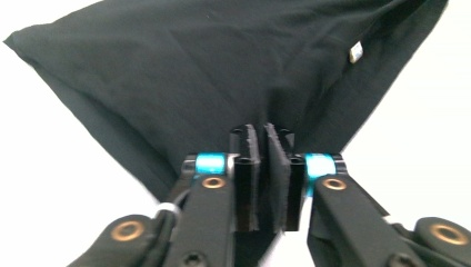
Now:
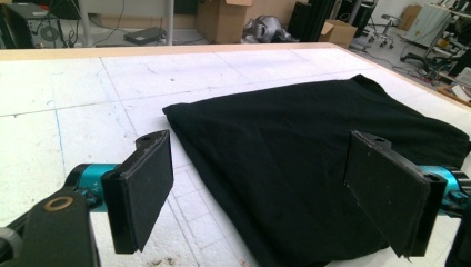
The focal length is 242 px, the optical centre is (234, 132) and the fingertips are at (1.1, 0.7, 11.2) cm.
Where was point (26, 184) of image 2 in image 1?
out of view
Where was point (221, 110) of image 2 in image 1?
[104, 20]
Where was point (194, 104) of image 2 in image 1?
[58, 21]
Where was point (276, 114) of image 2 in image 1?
[194, 7]
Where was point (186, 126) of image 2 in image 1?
[48, 60]
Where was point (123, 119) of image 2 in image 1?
out of view
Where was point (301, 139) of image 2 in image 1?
[238, 34]
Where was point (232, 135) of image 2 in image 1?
[126, 54]
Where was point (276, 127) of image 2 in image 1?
[197, 26]
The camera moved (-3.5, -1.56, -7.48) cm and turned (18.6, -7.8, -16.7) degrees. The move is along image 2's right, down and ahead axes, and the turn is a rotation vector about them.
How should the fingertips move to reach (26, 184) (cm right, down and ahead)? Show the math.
Match in image 1: out of view, so can't triangulate
Depth by eye ≈ 18.0 cm
Right of the camera ≈ -15.7 cm
Down from the camera ≈ 3.9 cm
From the fingertips = (right, down, depth) − fingertips = (-15.7, 3.9, 18.0) − (1.1, 0.7, 11.2) = (-16.8, 3.2, 6.8) cm
Would the fingertips close on that exact spot? no
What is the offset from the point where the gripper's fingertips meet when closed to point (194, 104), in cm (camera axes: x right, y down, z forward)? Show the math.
Match in image 1: (58, 21)
Lens distortion: small
Corrected for the turn = (58, 21) rotated by (-18.6, 7.8, 16.7) degrees = (140, 77)
Parallax in x = 140 − 194 = -54 px
Pixels from centre = 140 − 234 = -94 px
Depth = (focal length × move right − pixels from centre × move ahead) / parallax = (242 × (-3.5) − (-94) × (-7.48)) / (-54) = (-847 − 703.12) / (-54) = -1550.12 / (-54) = 28.7 cm
Right of the camera = (x − centre x) × depth / focal length = (194 − 234) × 28.7 / 242 = -4.7 cm
Down from the camera = (y − centre y) × depth / focal length = (104 − 132) × 28.7 / 242 = -3.3 cm
From the fingertips = (right, down, depth) − fingertips = (-4.7, -3.3, 28.7) − (1.1, 0.7, 11.2) = (-5.8, -4.0, 17.5) cm
Would the fingertips close on that exact spot? no
